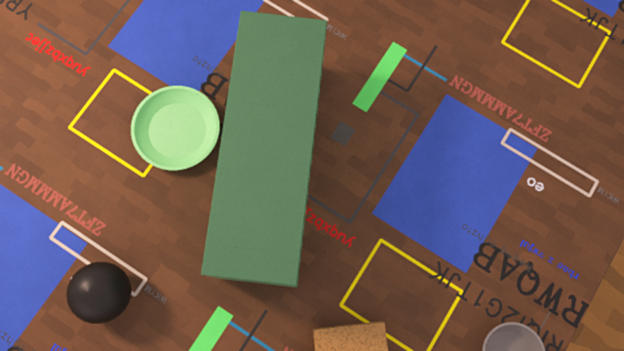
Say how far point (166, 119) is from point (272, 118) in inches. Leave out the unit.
6.3
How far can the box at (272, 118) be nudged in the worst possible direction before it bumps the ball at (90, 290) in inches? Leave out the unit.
3.1
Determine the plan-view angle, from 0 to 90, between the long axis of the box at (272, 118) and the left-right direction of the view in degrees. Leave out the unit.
84
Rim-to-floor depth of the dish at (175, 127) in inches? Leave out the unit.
0.4
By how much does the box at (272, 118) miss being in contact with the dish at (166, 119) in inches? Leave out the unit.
0.8
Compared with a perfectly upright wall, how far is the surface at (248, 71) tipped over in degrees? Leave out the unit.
90
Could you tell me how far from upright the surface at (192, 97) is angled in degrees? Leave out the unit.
50
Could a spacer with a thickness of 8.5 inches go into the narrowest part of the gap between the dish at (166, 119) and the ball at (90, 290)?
Nope
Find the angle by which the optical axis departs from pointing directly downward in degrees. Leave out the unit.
12
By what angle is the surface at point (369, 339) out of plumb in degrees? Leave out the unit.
90
